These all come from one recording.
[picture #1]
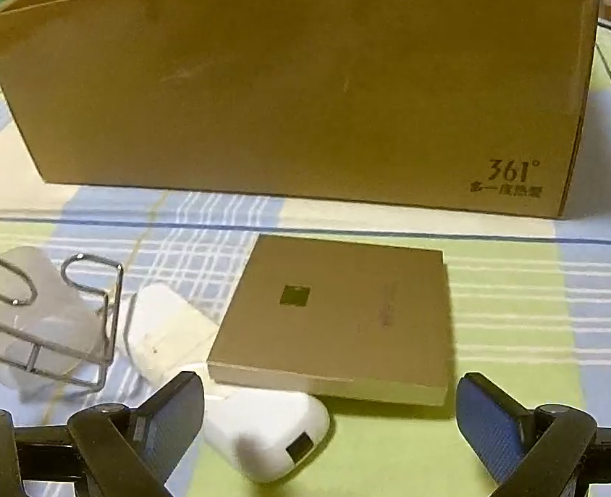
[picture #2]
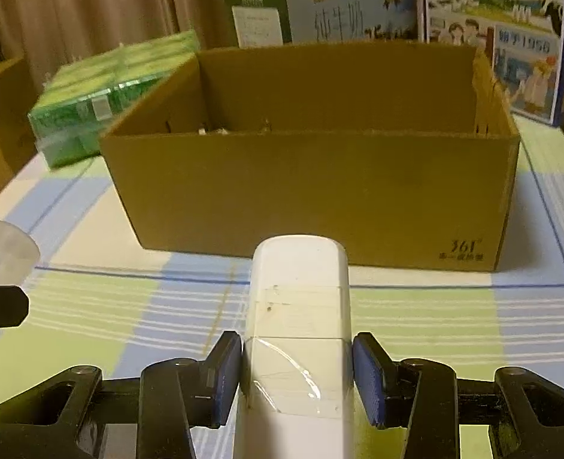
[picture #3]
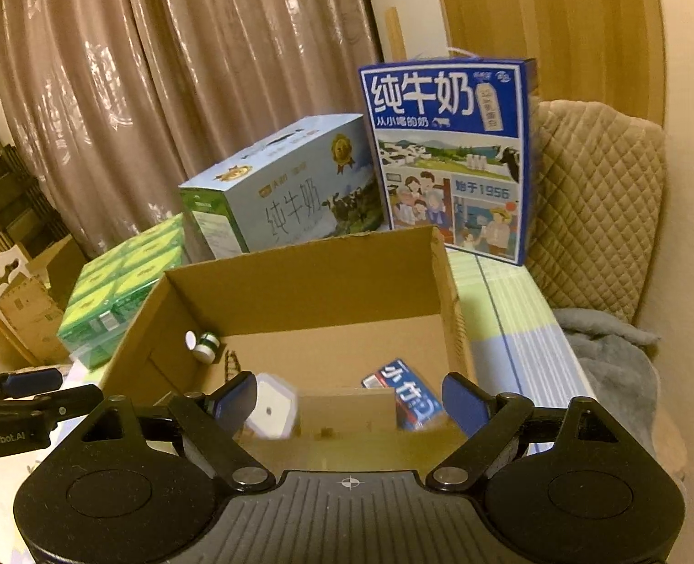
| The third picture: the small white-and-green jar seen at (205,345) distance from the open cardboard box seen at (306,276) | 170 millimeters |
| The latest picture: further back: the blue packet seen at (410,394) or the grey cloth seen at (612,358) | the grey cloth |
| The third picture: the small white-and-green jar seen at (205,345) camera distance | 417 millimeters |
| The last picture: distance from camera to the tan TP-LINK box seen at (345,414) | 277 millimeters |
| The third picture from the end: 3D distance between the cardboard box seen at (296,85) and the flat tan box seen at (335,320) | 111 millimeters |
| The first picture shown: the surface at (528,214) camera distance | 263 millimeters |
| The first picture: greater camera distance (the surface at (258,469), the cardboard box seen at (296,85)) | the cardboard box seen at (296,85) |
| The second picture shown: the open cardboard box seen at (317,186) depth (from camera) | 329 millimeters |
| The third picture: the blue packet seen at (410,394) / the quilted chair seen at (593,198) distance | 489 millimeters |
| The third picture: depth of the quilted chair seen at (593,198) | 479 millimeters |
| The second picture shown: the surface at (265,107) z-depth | 529 millimeters |
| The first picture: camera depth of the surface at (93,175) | 329 millimeters |
